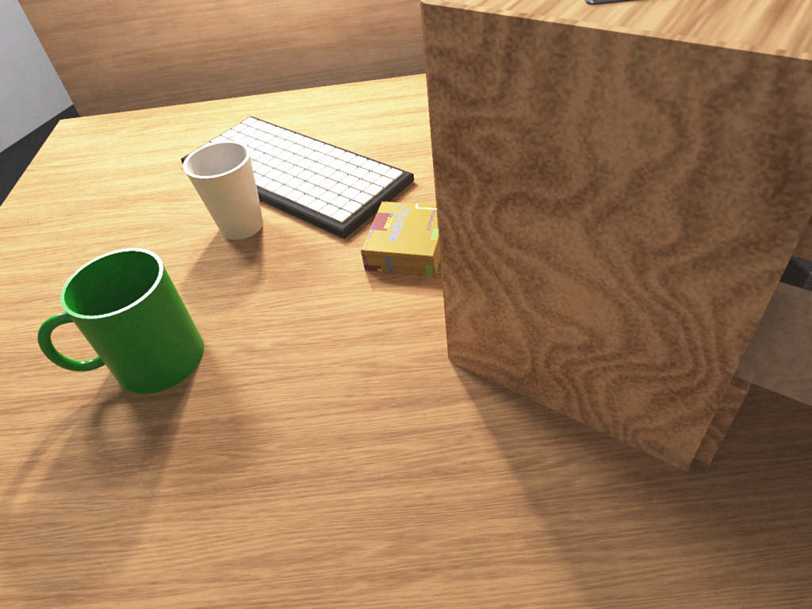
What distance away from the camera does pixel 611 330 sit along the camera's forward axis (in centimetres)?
39.2

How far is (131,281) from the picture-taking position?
554 millimetres

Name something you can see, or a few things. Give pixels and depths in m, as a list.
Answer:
- mug (133, 334): 0.492 m
- cup (227, 189): 0.633 m

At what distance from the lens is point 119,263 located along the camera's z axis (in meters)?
0.537

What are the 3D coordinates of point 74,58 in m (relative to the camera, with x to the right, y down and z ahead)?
(-0.539, -0.400, 0.967)

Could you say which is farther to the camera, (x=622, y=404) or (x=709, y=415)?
(x=622, y=404)

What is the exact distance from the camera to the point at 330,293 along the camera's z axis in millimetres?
612

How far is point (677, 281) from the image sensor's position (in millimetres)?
337

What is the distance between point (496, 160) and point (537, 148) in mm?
30

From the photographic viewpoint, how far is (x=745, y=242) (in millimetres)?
298

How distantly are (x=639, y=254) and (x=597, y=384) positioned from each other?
0.425 feet

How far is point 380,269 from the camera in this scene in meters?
0.624

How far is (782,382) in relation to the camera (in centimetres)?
35.3

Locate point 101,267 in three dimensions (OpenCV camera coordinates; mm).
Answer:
(-271, -33, 531)

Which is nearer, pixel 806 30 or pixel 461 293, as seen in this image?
pixel 806 30

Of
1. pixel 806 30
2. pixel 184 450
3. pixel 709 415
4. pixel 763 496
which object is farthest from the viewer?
pixel 184 450

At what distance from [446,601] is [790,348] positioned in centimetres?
26.4

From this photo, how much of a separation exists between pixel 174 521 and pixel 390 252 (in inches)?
12.21
